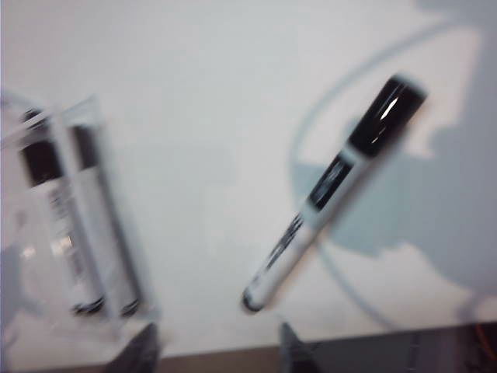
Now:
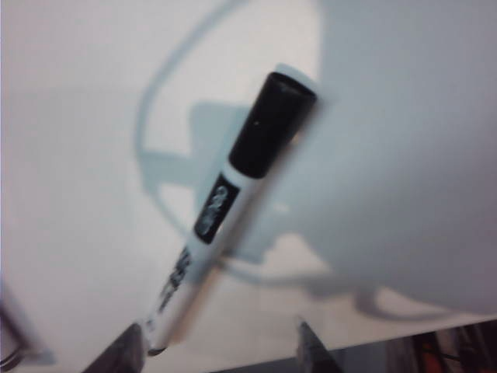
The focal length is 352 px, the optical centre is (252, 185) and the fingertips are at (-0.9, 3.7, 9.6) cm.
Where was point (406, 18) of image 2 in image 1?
out of view
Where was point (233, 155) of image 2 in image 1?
[353, 135]
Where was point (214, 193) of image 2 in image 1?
[331, 168]
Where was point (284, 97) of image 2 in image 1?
[402, 93]
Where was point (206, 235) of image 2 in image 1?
[319, 203]
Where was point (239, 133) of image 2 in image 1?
[361, 119]
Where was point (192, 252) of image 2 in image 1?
[304, 216]
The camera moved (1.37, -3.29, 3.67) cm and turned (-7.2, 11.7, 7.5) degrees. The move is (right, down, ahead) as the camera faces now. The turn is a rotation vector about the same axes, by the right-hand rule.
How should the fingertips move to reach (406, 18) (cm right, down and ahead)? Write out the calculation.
Same point in image 1: out of view, so can't triangulate
Depth ≈ 9.6 cm
Right of the camera = (x − centre x) × depth ÷ focal length = (406 − 252) × 9.6 ÷ 352 = 4.2 cm
Down from the camera = (y − centre y) × depth ÷ focal length = (18 − 185) × 9.6 ÷ 352 = -4.6 cm
From the fingertips = (right, down, depth) − fingertips = (4.2, -4.6, 9.6) − (-0.9, 3.7, 9.6) = (5.1, -8.3, 0.0) cm
Between the fingers? no
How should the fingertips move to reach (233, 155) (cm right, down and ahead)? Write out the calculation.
Same point in image 1: (353, 135)
Lens distortion: small
Corrected for the turn = (353, 135) rotated by (7.2, -11.7, -7.5) degrees = (270, 83)
Shift in y = 83 − 155 = -72 px
Pixels from centre = 83 − 185 = -102 px
Depth = (focal length × move down − pixels from centre × move ahead) ÷ shift = (352 × (-3.29) − (-102) × 3.67) ÷ (-72) = (-1158.08 − (-374.34)) ÷ (-72) = -783.74 ÷ (-72) = 10.9 cm
Right of the camera = (x − centre x) × depth ÷ focal length = (233 − 252) × 10.9 ÷ 352 = -0.6 cm
Down from the camera = (y − centre y) × depth ÷ focal length = (155 − 185) × 10.9 ÷ 352 = -0.9 cm
From the fingertips = (right, down, depth) − fingertips = (-0.6, -0.9, 10.9) − (-0.9, 3.7, 9.6) = (0.3, -4.6, 1.3) cm
Between the fingers? no
